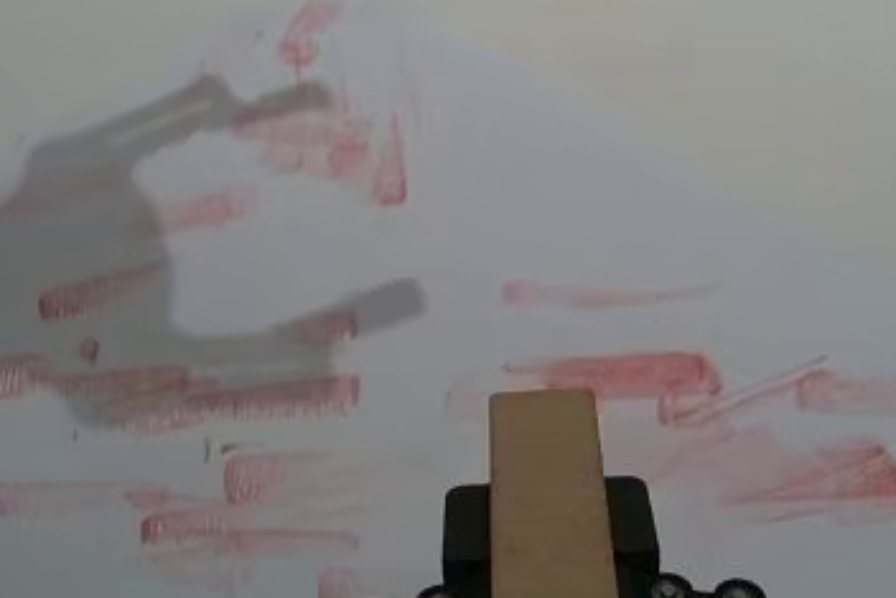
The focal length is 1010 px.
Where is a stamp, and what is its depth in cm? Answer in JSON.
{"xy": [548, 540], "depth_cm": 14.6}
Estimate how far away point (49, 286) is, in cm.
25.7
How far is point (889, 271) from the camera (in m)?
0.266
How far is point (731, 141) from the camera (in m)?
0.295
